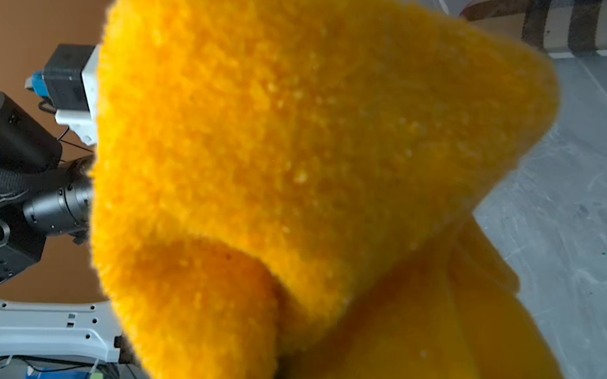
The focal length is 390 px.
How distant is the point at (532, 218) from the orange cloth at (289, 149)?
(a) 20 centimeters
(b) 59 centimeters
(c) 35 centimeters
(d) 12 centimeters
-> (c) 35 centimeters
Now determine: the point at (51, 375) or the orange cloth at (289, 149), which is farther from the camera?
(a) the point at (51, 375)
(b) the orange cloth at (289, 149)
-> (a) the point at (51, 375)
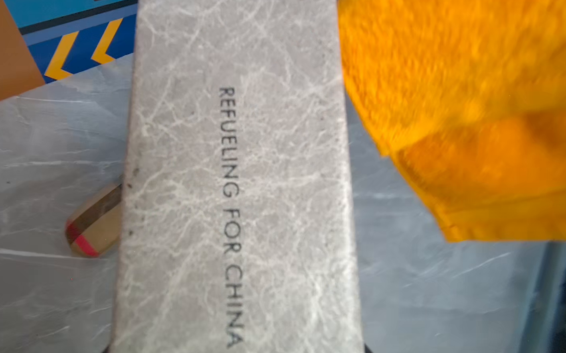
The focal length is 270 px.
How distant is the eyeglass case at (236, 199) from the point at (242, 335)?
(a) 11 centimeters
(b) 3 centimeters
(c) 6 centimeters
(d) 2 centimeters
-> (b) 3 centimeters
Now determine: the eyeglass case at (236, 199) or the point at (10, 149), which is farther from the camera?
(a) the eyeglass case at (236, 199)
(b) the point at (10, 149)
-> (b) the point at (10, 149)
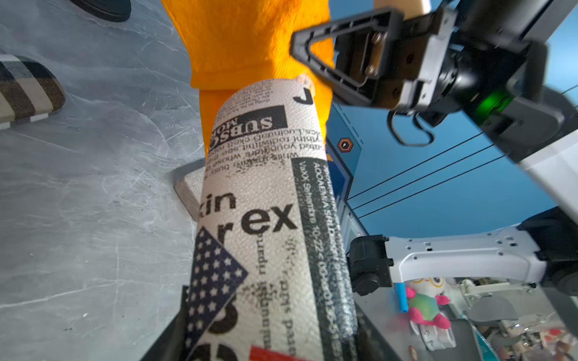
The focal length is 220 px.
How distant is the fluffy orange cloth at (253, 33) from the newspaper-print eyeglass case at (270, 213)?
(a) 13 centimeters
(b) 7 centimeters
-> (a) 13 centimeters
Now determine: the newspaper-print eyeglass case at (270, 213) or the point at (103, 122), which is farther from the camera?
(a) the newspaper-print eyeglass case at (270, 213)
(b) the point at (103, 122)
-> (b) the point at (103, 122)
